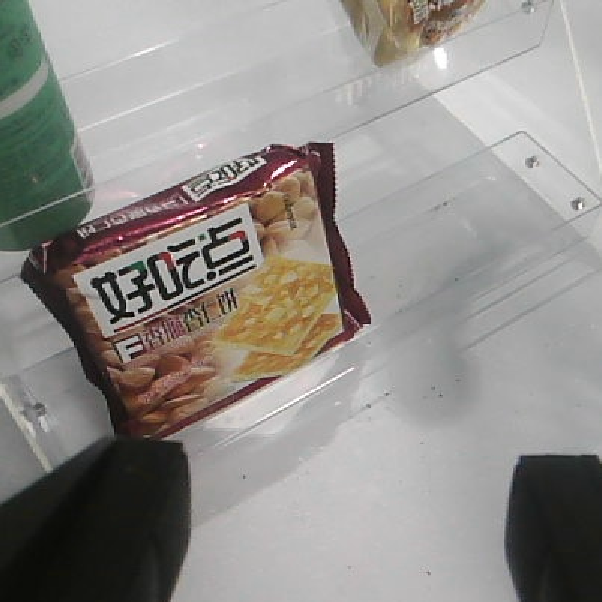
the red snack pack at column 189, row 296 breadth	0.136 m.
